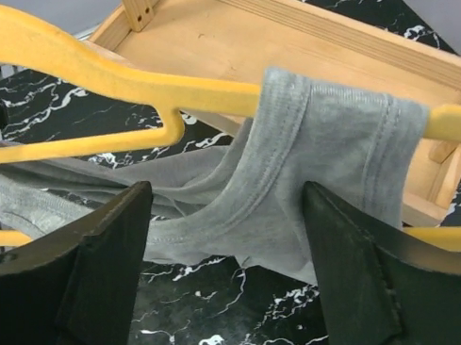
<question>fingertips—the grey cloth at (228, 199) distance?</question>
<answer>It measures 0.5 centimeters.</answer>
